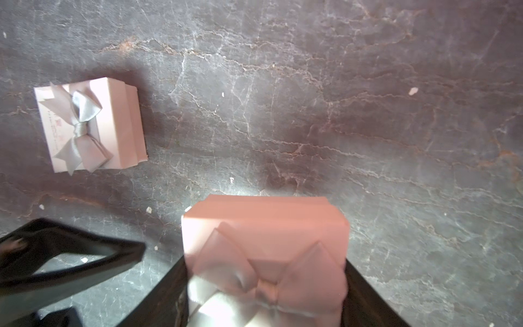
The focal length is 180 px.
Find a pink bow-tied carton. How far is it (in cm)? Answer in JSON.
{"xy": [265, 247], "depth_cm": 7.7}
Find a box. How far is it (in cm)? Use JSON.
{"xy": [273, 228], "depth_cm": 7.7}
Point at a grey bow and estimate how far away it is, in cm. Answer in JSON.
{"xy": [77, 109], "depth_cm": 15.4}
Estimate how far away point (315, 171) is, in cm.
18.0
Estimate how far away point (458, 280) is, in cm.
18.0
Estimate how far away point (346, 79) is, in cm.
16.5
